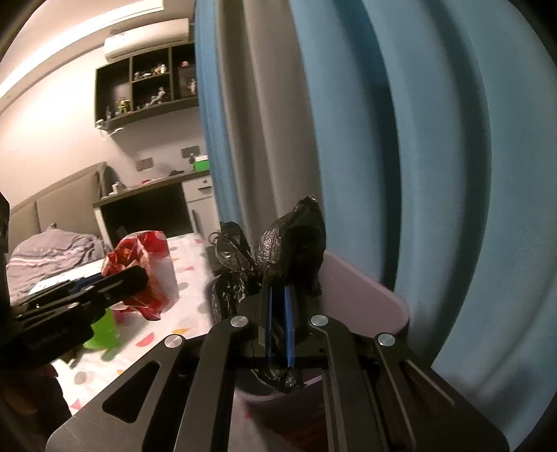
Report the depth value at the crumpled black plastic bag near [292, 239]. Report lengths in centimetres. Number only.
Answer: 11.4
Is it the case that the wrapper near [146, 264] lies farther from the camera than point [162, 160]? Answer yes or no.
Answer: No.
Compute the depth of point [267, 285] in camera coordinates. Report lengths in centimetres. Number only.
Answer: 10.3
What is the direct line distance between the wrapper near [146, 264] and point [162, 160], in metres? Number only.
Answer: 1.967
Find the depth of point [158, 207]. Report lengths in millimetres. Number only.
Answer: 1462
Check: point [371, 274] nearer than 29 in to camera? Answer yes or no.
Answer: Yes.
